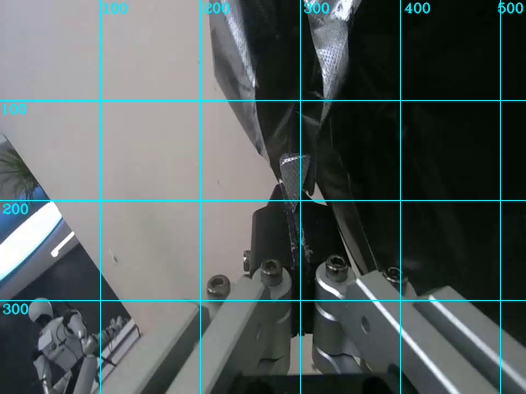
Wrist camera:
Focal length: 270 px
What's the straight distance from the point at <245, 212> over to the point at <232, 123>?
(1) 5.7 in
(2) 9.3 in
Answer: 1
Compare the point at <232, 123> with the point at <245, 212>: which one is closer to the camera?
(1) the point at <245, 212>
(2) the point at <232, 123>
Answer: 2
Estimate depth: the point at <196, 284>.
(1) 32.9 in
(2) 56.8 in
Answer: 1
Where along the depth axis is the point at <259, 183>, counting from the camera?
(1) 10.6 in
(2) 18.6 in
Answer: 2
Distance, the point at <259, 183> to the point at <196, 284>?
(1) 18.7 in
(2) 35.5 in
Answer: 1
